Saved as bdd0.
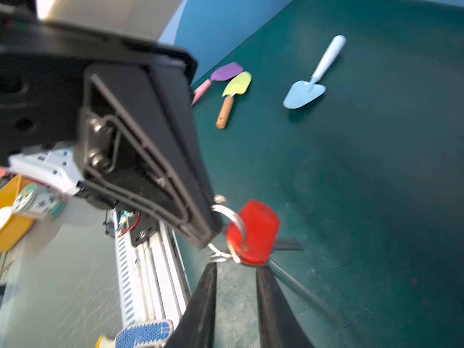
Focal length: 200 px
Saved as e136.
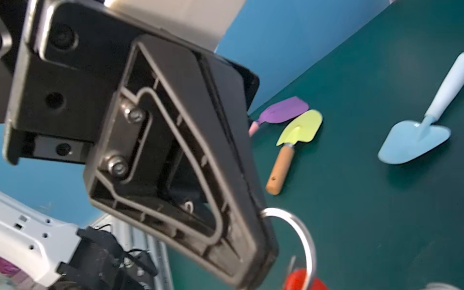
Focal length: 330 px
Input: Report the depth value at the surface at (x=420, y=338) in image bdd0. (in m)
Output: 0.227m
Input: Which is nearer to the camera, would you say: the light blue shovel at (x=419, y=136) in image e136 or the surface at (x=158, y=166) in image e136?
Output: the surface at (x=158, y=166) in image e136
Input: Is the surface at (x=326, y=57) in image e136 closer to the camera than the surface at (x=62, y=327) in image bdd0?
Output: no
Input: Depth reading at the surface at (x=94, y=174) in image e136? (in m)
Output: 0.124m
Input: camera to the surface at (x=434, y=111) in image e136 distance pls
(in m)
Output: 0.441m
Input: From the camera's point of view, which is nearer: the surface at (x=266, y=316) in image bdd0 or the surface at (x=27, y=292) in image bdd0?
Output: the surface at (x=266, y=316) in image bdd0
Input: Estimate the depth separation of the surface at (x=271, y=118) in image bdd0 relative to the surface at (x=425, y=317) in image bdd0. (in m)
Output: 0.209m
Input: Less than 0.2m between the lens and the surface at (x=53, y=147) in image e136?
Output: yes
